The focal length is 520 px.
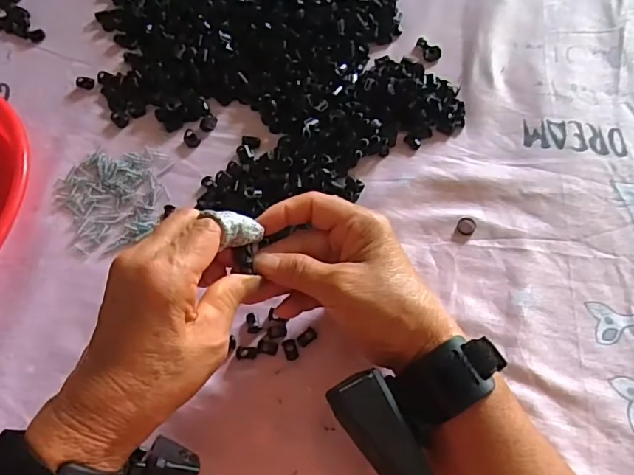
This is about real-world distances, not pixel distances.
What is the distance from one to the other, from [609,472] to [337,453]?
0.549 ft

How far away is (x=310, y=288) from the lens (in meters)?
0.31

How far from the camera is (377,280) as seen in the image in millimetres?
300

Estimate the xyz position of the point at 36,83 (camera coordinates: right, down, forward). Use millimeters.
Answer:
(-265, -145, 487)

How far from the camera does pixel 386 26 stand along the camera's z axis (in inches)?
18.93

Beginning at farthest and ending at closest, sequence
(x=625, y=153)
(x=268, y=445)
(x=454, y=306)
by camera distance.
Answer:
1. (x=625, y=153)
2. (x=454, y=306)
3. (x=268, y=445)

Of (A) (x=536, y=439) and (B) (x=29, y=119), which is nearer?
(A) (x=536, y=439)

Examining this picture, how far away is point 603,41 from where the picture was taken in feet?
1.52

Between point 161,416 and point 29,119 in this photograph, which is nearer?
point 161,416

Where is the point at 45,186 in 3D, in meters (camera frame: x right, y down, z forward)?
(-0.227, -0.043, 0.432)

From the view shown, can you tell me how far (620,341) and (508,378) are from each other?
0.263ft

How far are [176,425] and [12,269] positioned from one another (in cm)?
18.7

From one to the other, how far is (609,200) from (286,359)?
0.27 metres

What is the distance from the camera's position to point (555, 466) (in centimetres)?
27.1

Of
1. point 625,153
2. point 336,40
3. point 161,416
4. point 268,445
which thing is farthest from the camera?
point 336,40

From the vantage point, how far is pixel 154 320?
25.8cm

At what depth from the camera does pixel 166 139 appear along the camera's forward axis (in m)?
0.45

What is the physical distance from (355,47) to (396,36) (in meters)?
0.05

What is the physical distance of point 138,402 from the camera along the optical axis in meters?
0.25

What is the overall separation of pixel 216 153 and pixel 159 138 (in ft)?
0.17

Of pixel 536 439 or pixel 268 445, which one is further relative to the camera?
pixel 268 445

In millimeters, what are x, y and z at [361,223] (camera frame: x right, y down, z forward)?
(27, -9, 320)

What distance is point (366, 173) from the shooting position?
1.380 ft
